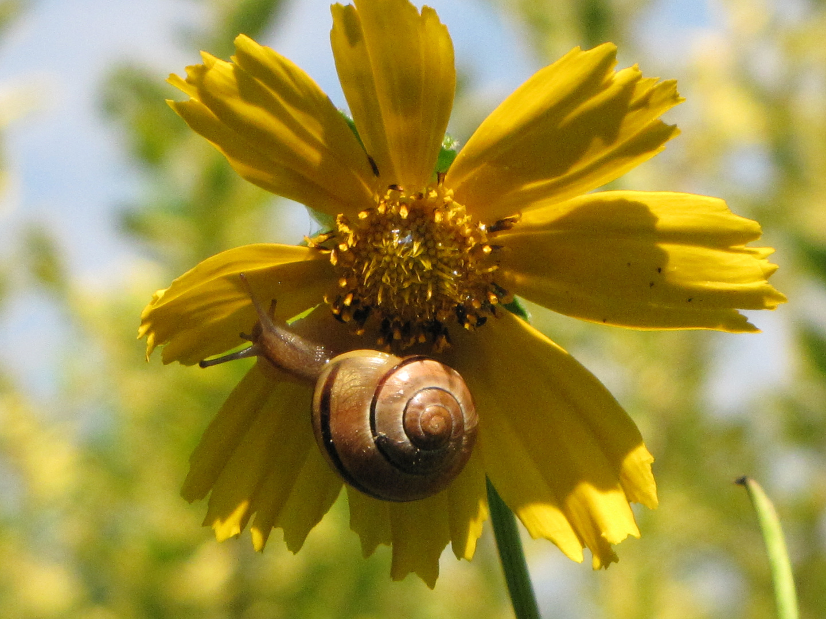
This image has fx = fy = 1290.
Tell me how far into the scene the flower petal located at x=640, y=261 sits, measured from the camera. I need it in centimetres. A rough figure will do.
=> Around 12cm.
